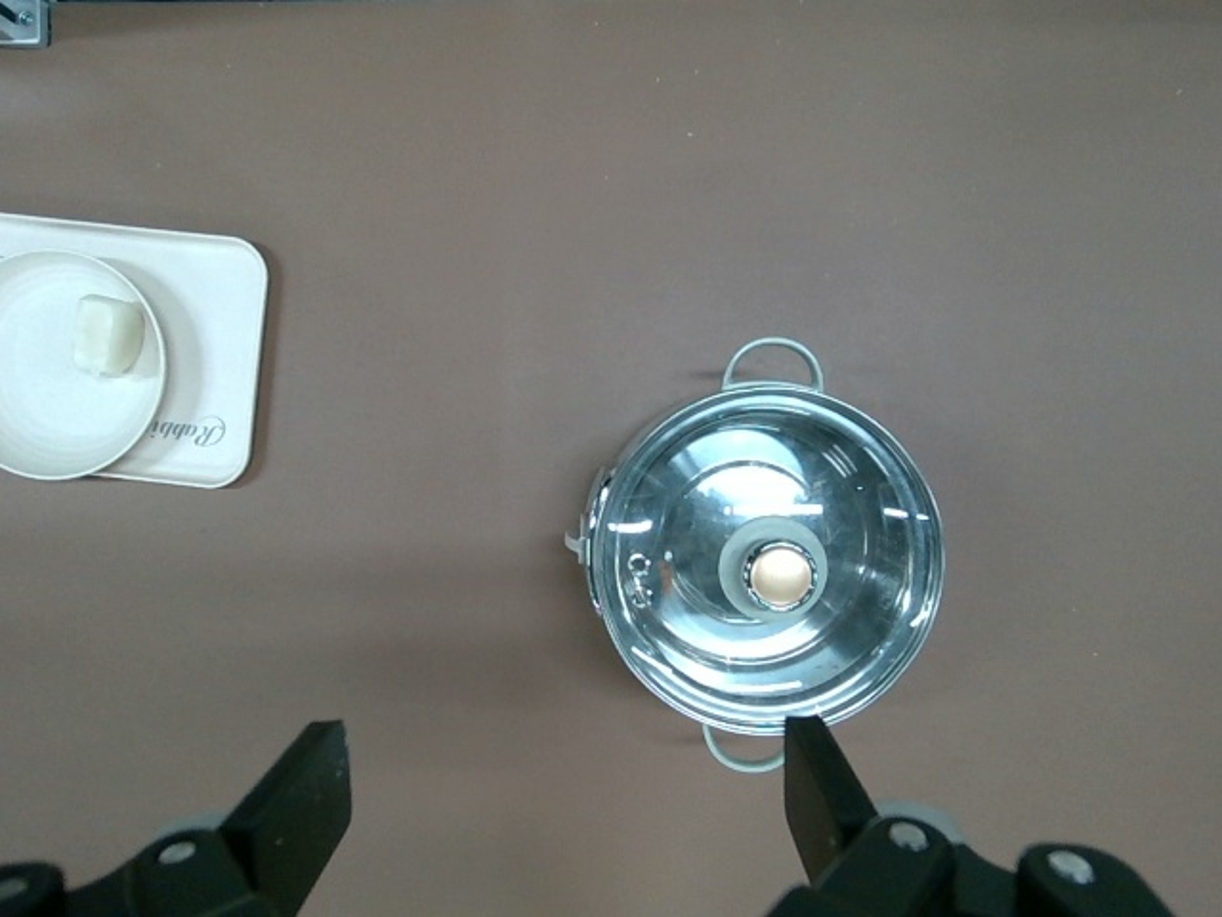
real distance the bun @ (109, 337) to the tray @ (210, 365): 4 inches
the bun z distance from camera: 25 inches
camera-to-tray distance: 25 inches
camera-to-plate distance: 26 inches
